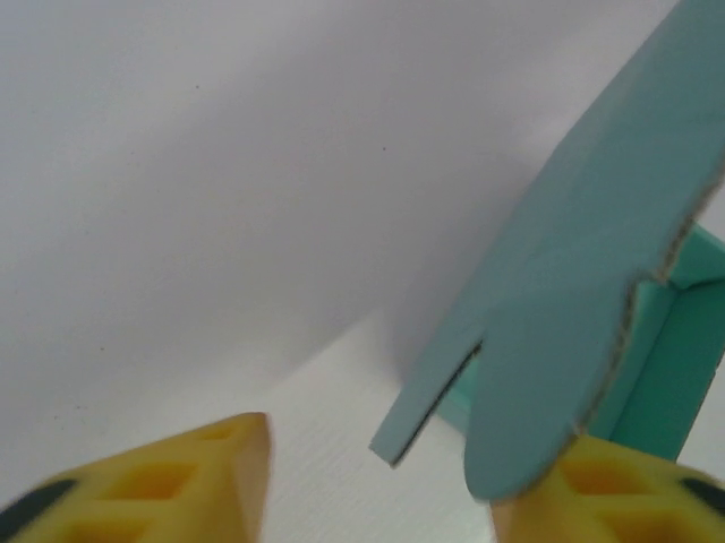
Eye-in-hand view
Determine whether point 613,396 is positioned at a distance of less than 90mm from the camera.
no

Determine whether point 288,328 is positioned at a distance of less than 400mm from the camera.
yes

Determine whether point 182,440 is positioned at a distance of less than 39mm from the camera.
no

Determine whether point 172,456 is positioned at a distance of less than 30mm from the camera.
no

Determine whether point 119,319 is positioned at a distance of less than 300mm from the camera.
yes

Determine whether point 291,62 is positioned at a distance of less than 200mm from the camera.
no

